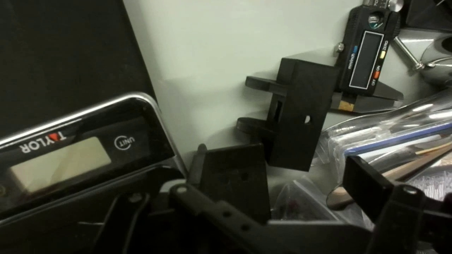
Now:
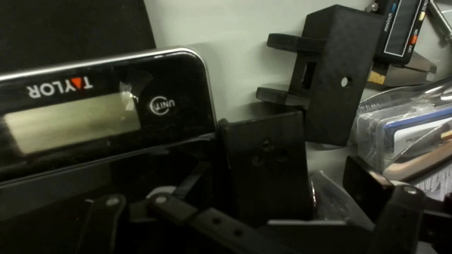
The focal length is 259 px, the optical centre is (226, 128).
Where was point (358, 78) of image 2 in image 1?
[318, 116]
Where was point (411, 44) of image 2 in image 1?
[375, 78]
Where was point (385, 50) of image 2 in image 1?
[350, 85]
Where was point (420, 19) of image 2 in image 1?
[381, 57]
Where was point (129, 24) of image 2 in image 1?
[131, 79]
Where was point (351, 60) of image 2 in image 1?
[311, 102]
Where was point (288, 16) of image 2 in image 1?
[265, 58]
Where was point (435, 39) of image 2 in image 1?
[403, 69]
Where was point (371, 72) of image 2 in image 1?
[341, 101]
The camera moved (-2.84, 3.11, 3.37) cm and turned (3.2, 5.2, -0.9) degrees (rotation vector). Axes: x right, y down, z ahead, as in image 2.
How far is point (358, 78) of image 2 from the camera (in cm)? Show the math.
Same point in image 1: (318, 116)
Lens distortion: small
Without the rotation = (318, 116) rotated by (-3.2, -5.2, 0.9) degrees = (292, 132)
Disparity in x = 292 − 358 = -66 px
Pixels from centre = 292 − 226 = 66 px
Depth = (focal length × move right − pixels from centre × move ahead) / disparity = (259 × (-2.84) − 66 × 3.37) / (-66) = (-735.56 − 222.42) / (-66) = -957.98 / (-66) = 14.5 cm
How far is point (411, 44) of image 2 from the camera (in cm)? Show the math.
Same point in image 1: (375, 78)
Lens distortion: small
Without the rotation = (375, 78) rotated by (-3.2, -5.2, 0.9) degrees = (345, 97)
Disparity in x = 345 − 411 = -66 px
Pixels from centre = 345 − 226 = 119 px
Depth = (focal length × move right − pixels from centre × move ahead) / disparity = (259 × (-2.84) − 119 × 3.37) / (-66) = (-735.56 − 401.03) / (-66) = -1136.59 / (-66) = 17.2 cm
